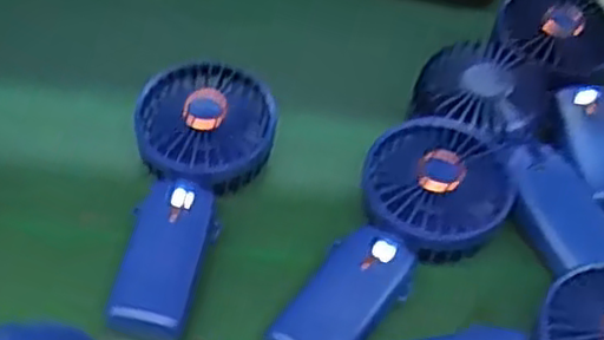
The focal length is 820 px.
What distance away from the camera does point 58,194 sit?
527 millimetres

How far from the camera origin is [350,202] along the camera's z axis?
535mm

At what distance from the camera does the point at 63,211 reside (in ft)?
1.71

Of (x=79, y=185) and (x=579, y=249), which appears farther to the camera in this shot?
(x=79, y=185)

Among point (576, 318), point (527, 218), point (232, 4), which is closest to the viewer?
point (576, 318)

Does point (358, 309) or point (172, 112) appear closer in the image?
point (358, 309)

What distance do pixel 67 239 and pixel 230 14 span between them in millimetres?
236

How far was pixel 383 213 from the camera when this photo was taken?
475 mm

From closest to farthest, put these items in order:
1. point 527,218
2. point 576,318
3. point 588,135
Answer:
1. point 576,318
2. point 527,218
3. point 588,135

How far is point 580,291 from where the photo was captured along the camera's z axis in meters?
0.45

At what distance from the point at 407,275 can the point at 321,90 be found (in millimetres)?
183

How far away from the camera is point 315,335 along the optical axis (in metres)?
0.44

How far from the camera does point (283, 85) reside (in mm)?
608

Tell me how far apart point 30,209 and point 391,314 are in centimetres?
23.7

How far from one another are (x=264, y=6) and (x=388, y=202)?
244 millimetres

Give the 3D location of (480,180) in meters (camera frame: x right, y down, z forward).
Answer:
(0.105, 0.006, 0.490)

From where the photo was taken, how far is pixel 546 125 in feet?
1.82

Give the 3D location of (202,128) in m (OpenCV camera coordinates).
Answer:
(-0.062, -0.026, 0.503)

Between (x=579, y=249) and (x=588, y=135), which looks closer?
(x=579, y=249)

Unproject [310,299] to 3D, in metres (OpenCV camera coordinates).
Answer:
(0.005, 0.071, 0.454)

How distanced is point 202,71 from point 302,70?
111 mm

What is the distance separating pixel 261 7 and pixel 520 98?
22.7cm

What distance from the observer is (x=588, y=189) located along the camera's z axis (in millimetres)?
519
